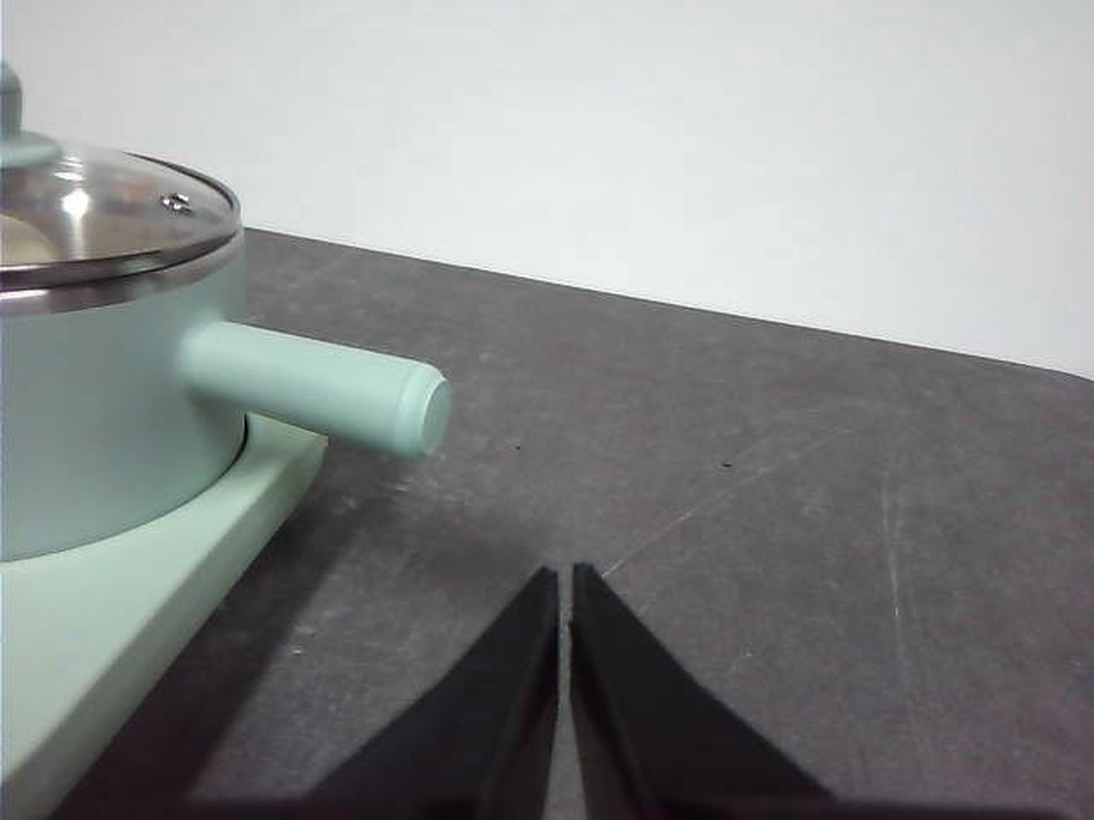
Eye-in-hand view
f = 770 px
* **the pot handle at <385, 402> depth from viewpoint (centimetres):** 23.3
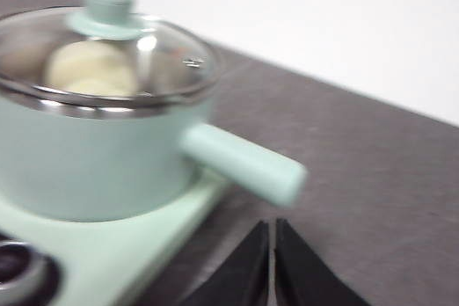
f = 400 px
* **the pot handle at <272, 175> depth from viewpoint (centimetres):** 24.0
